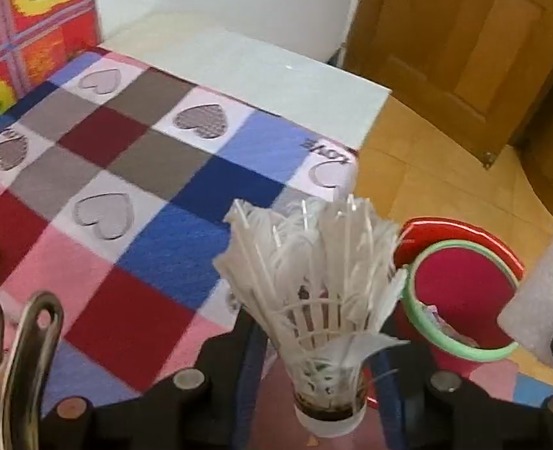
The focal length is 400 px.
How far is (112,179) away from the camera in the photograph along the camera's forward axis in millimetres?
344

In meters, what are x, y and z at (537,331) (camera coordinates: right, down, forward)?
(0.119, 0.052, 0.149)

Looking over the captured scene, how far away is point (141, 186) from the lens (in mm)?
344

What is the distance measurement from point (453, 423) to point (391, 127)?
1708 millimetres

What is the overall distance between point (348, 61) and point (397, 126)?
45.7 cm

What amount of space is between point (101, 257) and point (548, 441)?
0.313m

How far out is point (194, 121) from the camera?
1.315 ft

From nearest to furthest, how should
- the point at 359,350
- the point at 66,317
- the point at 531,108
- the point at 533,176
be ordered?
the point at 359,350
the point at 66,317
the point at 531,108
the point at 533,176

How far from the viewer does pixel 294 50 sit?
125.3 centimetres

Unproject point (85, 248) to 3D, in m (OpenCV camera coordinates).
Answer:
(-0.159, 0.021, 0.301)

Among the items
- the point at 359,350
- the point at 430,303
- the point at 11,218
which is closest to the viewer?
the point at 359,350

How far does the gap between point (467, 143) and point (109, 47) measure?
5.161 feet

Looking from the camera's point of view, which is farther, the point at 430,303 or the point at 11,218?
the point at 430,303

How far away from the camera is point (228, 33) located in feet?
1.703

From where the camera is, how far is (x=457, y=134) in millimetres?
1614

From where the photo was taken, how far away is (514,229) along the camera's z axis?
137.7 cm

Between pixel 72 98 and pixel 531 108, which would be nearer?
pixel 72 98

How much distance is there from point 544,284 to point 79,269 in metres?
0.315

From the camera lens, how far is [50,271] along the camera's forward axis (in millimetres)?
286

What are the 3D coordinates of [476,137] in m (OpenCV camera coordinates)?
(0.878, -0.381, 1.543)

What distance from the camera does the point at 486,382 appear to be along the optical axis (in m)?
0.996

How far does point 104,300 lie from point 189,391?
0.232 m

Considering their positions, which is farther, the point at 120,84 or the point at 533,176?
the point at 533,176
